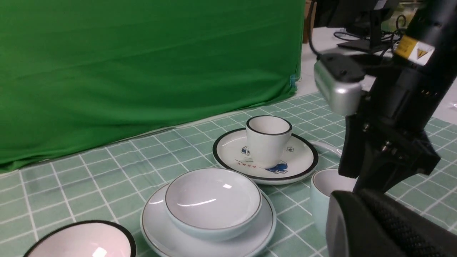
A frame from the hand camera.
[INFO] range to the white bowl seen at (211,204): 18 in
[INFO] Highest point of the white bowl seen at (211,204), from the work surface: 2 in
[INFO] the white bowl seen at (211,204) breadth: 5 in
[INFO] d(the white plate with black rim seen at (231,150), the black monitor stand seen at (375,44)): 49 in
